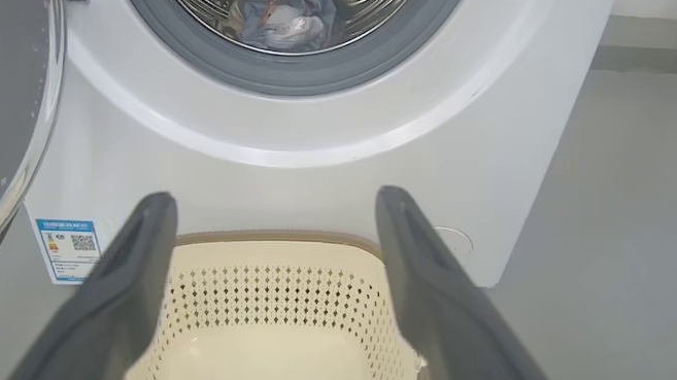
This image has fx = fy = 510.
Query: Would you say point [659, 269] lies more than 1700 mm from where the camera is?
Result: no
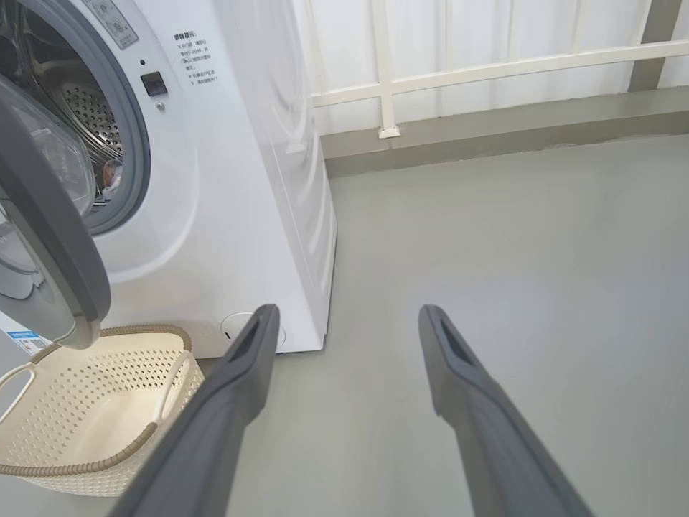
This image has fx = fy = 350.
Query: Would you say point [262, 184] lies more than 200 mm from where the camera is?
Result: yes
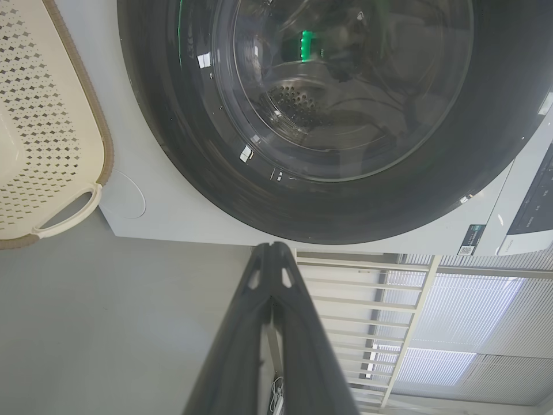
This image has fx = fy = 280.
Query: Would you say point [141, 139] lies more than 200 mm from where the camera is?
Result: yes
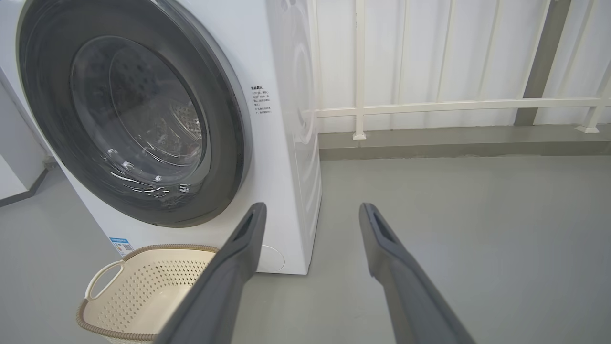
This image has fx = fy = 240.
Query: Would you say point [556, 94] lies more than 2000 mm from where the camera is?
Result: no
